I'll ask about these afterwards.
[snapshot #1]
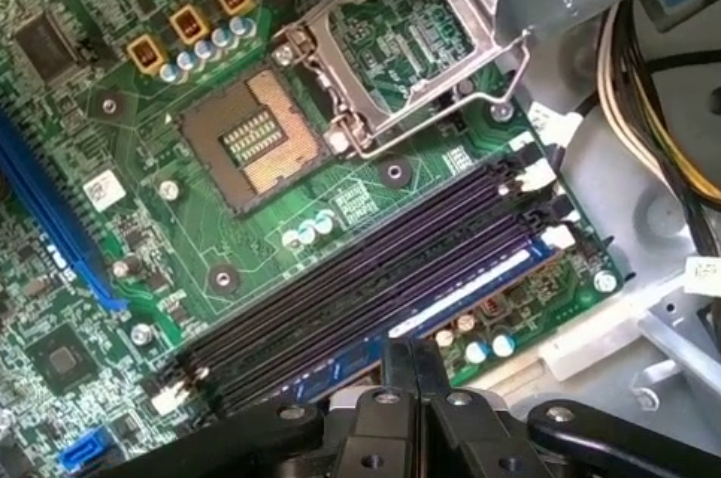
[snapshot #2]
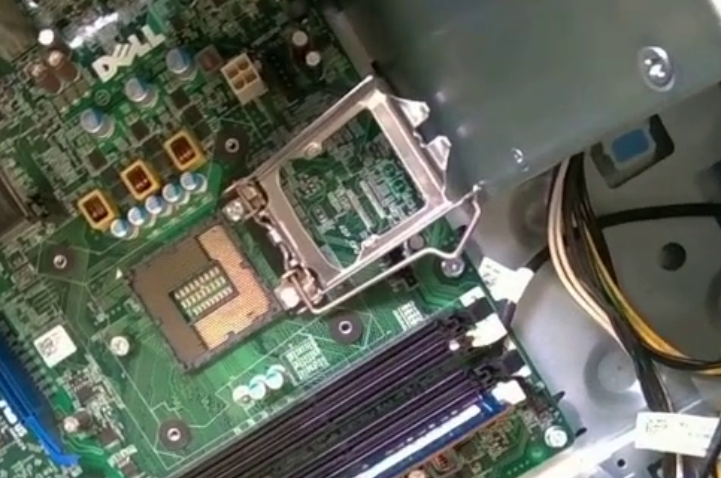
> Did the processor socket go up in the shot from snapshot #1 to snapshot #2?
no
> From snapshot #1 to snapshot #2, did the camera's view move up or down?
up
